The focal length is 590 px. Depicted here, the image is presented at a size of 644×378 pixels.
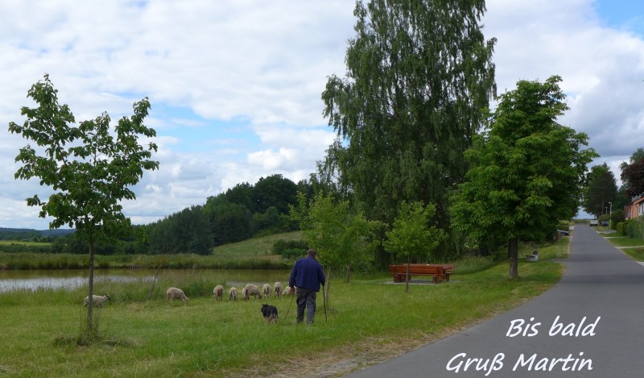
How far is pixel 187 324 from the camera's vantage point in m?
13.6

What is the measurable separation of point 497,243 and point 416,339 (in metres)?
24.8

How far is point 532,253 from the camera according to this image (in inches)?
1598

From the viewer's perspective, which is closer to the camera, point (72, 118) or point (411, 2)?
point (72, 118)

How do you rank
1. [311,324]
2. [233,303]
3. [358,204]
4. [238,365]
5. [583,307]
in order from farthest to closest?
1. [358,204]
2. [233,303]
3. [583,307]
4. [311,324]
5. [238,365]

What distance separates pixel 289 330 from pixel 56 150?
5.38m

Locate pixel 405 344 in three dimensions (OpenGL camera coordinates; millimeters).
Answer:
(1471, -2742, -10344)

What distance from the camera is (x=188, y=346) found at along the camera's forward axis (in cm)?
963

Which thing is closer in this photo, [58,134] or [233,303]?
[58,134]

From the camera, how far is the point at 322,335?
1062 centimetres

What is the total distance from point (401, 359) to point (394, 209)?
907 inches

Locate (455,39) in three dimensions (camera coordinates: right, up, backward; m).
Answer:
(7.59, 8.48, -33.38)

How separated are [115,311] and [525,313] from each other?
39.4ft

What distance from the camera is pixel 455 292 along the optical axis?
66.3 feet

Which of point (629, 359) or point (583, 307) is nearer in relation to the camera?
point (629, 359)

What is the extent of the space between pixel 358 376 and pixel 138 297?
1632 centimetres

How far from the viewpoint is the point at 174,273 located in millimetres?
29406

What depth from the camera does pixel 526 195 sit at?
23.4 m

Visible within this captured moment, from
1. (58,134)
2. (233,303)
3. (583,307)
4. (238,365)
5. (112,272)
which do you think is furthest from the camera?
(112,272)

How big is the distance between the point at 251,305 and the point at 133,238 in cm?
852

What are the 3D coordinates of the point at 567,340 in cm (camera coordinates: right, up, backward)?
(427, -264, -1021)

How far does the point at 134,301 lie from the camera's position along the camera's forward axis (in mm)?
21969

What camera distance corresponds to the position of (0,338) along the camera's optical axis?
1157cm
